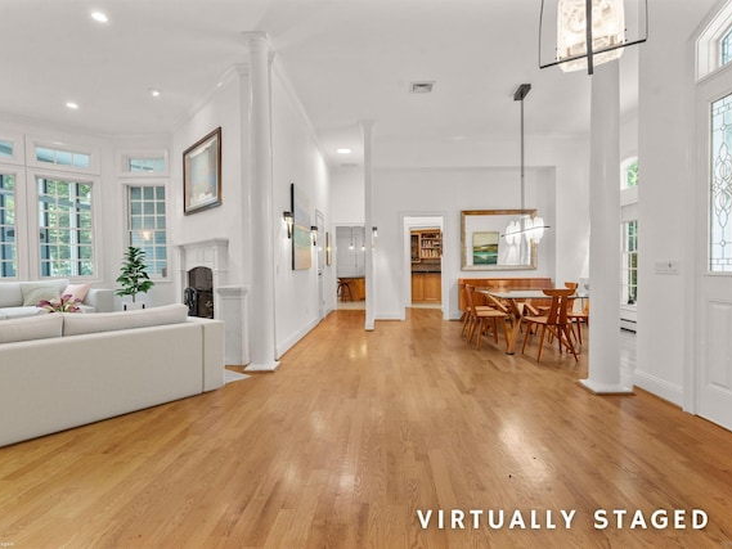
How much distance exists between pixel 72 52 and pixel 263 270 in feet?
11.2

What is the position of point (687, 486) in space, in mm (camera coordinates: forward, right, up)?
(1960, 1682, -1108)

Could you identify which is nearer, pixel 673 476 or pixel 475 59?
pixel 673 476

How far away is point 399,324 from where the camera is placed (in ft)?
25.7

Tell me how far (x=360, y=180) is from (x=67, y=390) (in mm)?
8246

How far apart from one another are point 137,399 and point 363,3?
4.06 m

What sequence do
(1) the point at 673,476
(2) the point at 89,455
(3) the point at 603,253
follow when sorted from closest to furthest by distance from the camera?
(1) the point at 673,476 < (2) the point at 89,455 < (3) the point at 603,253

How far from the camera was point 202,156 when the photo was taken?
18.7 ft

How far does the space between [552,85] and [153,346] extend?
602 centimetres

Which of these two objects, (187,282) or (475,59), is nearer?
(475,59)

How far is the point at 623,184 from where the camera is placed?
718 cm

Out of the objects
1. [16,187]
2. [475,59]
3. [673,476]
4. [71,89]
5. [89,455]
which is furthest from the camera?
[16,187]

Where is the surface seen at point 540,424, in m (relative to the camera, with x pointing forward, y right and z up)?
(2.78, 1.28, -1.10)

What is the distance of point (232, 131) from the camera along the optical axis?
200 inches

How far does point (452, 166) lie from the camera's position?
8.21 meters

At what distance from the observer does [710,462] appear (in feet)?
7.22

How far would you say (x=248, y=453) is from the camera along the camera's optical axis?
245 centimetres

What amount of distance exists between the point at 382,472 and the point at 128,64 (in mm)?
5507

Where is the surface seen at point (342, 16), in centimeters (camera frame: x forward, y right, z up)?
(390, -23, 260)

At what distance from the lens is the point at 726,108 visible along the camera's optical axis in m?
2.68

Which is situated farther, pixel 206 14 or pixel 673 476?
pixel 206 14

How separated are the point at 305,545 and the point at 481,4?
14.7 ft

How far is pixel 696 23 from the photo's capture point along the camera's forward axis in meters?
2.86
